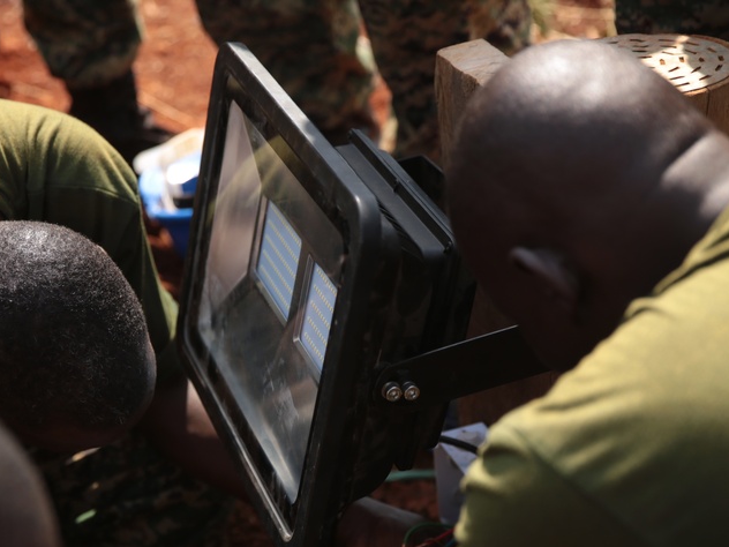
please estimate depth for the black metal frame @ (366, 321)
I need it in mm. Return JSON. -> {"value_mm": 1532}
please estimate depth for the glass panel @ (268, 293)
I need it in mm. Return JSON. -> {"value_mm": 1754}
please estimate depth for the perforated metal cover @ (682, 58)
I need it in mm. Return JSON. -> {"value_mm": 1824}
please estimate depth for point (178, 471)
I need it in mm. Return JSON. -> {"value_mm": 2149}
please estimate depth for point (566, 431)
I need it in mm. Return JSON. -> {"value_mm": 1317}
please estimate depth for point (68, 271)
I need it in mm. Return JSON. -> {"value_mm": 1673}
